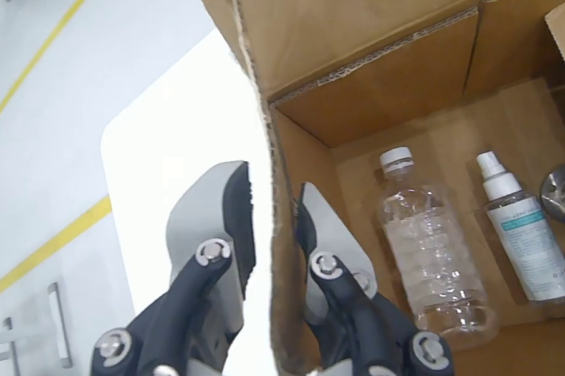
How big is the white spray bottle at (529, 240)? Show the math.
Real size ≈ 14.1 cm
Edges: (486, 151), (559, 303)
Apparent size = √((559 - 486)² + (303 - 151)²) = 169 px
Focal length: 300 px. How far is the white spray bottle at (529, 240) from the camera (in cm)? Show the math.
Distance from the camera = focal length × real size / apparent size = 300 × 14.1 / 169 = 25.0 cm
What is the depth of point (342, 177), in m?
0.35
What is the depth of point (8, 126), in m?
2.14
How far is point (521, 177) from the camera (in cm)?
27.1
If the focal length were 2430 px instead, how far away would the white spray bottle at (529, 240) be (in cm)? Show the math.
Distance from the camera = focal length × real size / apparent size = 2430 × 14.1 / 169 = 202.7 cm
